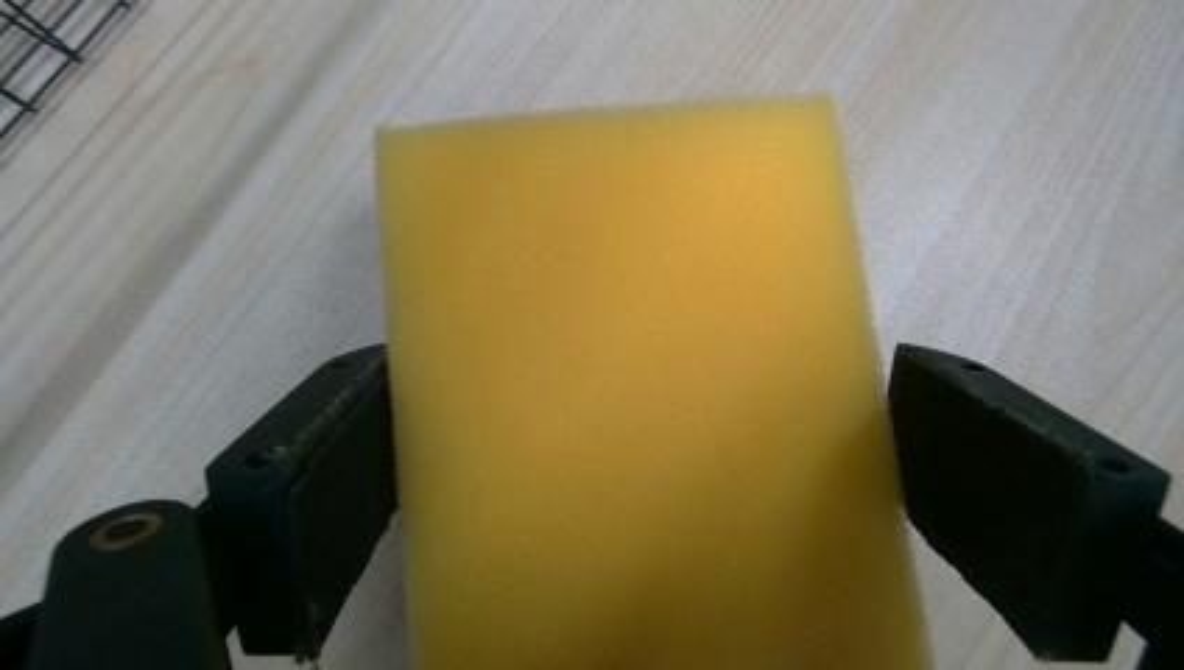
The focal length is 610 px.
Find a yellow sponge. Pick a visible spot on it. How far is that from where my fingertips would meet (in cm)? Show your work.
Where the fingertips would meet: at (643, 375), depth: about 11.4 cm
Yellow sponge: at (652, 503), depth: about 7.5 cm
Ahead = object depth - fingertip depth = 7.5 - 11.4 = -3.9 cm
Right of the fingertips: about -0.2 cm
Down from the fingertips: about 1.3 cm
Straight-line distance = sqrt(ahead^2 + right^2 + down^2) = sqrt((-3.9)^2 + (-0.2)^2 + 1.3^2) = 4.1 cm
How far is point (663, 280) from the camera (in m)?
0.08
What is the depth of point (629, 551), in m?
0.07
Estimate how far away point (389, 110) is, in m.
0.12
